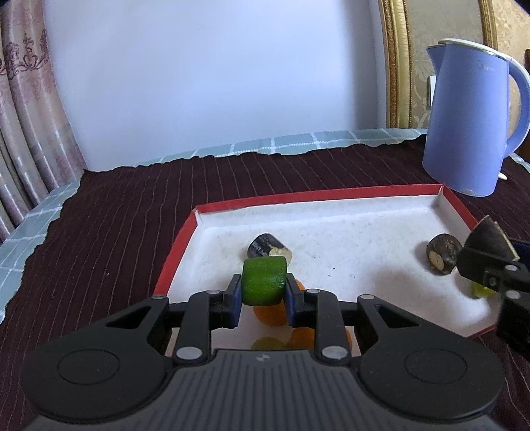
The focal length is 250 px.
Prompt: If a robot that mixes up left and right were told to grab the one on the right in this view, which of the kettle or the green fruit at (264,276) would it grab?
Response: The green fruit

Prompt: Knock the green fruit at (264,276) into the kettle: which way does the kettle go on camera, left or right?
Response: Right

Prompt: Would the kettle need a longer hook than the green fruit at (264,276) to pull it in to the camera?
Response: Yes

Prompt: Splitting the photo down the middle, which half would be wrong to throw away if the part of the red-rimmed white tray at (354,243) is needed, right or left?
Response: Right

Prompt: If the green fruit at (264,276) and the kettle swapped places, would the green fruit at (264,276) look bigger to the camera afterward?
Response: No

Prompt: As a diptych made by cutting this image in two, which panel omits the part of the red-rimmed white tray at (354,243), left or right?
Response: Left

